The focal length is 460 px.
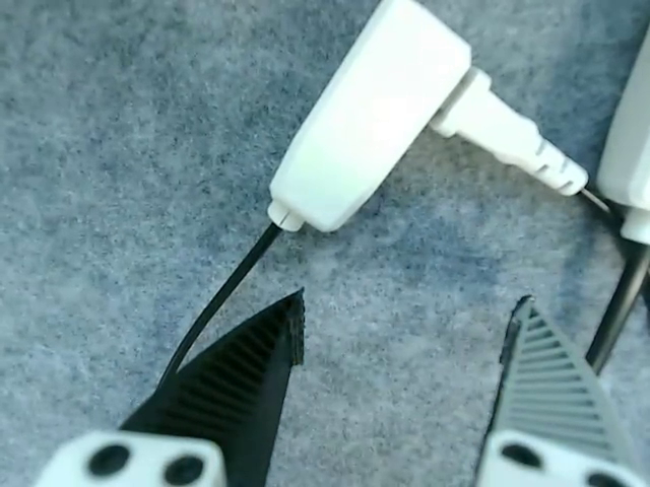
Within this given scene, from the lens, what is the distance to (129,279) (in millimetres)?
153

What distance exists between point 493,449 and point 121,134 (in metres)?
0.13

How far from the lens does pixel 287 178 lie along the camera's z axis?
104 millimetres

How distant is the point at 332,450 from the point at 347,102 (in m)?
0.12

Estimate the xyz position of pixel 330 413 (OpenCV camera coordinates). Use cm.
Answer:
(0.3, 5.7, 15.5)

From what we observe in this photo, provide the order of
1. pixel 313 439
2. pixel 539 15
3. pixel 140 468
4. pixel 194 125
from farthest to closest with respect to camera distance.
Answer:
pixel 313 439
pixel 194 125
pixel 539 15
pixel 140 468

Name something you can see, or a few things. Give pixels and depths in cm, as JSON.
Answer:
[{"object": "outlet socket", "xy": [361, 111], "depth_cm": 9.5}]

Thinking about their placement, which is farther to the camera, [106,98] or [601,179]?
[106,98]

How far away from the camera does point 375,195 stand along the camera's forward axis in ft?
0.43

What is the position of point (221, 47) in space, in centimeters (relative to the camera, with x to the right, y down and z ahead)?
(-2.8, -5.4, 12.7)

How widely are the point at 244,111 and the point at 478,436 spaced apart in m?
0.12

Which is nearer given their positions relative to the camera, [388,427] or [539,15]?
[539,15]

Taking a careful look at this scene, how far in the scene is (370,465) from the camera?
0.16m

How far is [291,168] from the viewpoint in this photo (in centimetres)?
10.3

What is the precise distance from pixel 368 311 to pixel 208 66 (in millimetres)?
85

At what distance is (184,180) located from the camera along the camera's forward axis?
139 mm

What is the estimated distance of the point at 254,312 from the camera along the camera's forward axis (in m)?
0.15

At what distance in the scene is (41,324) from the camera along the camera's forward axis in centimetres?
16.4
